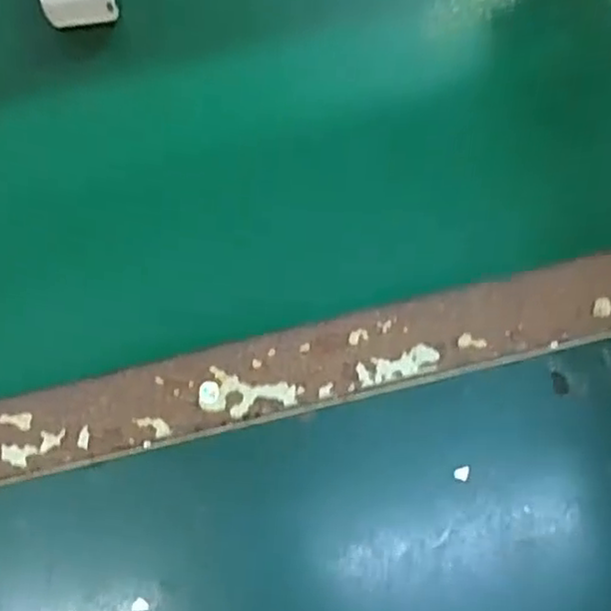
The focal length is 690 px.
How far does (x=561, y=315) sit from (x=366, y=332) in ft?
0.323

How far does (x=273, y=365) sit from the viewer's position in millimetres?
351

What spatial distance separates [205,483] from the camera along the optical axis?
0.624 meters

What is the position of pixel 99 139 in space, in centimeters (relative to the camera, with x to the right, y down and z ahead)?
(-12.6, -9.3, 43.8)

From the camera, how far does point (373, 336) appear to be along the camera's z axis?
1.177ft

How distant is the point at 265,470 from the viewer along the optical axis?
0.615m

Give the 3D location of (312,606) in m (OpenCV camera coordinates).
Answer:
(0.008, 0.281, 0.596)

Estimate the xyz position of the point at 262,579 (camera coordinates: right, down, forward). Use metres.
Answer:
(-0.041, 0.262, 0.611)

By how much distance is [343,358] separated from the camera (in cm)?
35.3

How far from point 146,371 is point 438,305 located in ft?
0.502

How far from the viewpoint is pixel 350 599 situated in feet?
1.934

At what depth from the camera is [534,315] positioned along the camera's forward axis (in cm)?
36.8

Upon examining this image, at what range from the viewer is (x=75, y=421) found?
339mm

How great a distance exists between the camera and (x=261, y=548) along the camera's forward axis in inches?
24.23
